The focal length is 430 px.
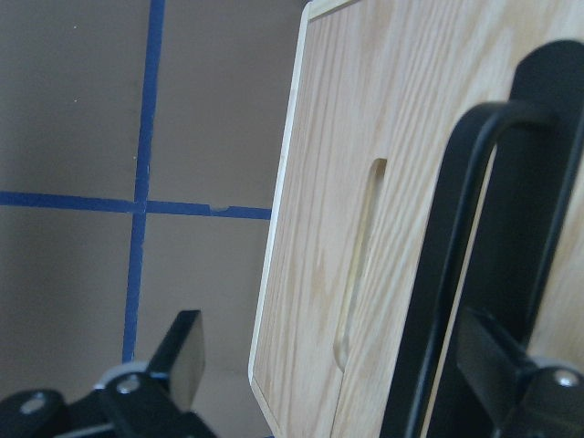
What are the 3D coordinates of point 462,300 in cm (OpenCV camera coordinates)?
(5.8, 3.0, 15.2)

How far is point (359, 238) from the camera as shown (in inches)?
9.60

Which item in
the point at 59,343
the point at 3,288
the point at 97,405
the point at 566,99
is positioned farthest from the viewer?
the point at 59,343

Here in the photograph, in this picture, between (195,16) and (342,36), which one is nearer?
(342,36)

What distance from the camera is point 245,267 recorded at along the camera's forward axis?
381 millimetres

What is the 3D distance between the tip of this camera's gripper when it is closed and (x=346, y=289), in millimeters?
96

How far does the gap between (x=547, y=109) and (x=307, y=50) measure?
0.230 meters

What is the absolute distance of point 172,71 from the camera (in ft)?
1.047

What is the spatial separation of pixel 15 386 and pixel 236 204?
22.5 centimetres

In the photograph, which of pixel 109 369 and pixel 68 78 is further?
pixel 109 369

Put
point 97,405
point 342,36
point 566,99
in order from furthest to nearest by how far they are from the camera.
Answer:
point 342,36 > point 566,99 > point 97,405

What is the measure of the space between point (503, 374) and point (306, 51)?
28.0 centimetres

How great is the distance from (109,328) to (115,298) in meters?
0.026

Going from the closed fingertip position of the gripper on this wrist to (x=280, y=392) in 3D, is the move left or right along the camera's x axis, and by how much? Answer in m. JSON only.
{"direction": "left", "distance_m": 0.026}

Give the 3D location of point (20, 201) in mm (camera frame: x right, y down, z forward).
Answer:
(-199, -12, 303)

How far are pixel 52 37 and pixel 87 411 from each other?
278 mm

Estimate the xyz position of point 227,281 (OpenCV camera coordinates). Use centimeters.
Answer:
(-6.4, 5.7, 37.8)

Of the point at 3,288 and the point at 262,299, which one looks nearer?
the point at 3,288

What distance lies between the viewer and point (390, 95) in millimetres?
222

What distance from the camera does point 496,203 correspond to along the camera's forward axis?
0.144 m

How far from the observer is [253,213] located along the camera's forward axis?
371mm

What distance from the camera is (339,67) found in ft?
0.912

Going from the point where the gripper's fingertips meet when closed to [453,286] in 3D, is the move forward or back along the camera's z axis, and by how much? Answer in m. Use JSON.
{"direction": "back", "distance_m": 0.027}

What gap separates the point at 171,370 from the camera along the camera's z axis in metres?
0.109

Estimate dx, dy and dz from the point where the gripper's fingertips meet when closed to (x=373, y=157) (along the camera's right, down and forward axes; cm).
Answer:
(2.9, -7.1, 7.4)

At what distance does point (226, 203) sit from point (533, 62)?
0.861 ft

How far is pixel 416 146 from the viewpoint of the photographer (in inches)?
7.85
